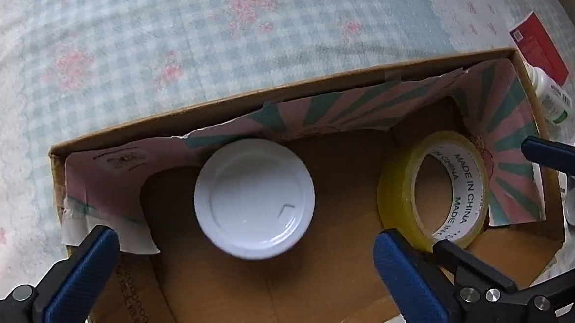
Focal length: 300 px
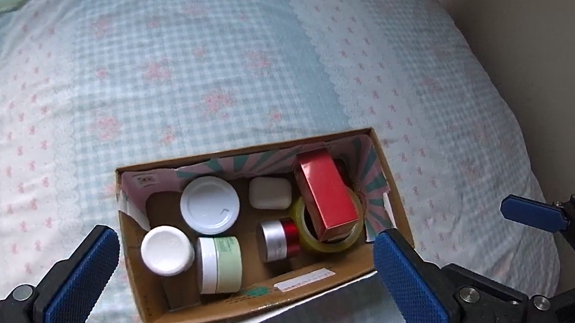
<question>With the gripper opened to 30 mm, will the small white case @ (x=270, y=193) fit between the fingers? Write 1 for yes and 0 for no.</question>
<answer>0</answer>
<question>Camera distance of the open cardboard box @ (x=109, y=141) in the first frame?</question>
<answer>approx. 125 mm</answer>
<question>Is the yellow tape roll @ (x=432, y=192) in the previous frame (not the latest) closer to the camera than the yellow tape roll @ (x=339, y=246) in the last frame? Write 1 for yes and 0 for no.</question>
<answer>1</answer>
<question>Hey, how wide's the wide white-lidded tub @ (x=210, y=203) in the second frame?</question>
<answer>approx. 68 mm</answer>
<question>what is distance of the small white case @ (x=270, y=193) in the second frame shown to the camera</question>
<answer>approx. 391 mm</answer>
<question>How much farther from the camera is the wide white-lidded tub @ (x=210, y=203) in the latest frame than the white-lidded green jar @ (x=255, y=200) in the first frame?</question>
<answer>174 mm</answer>
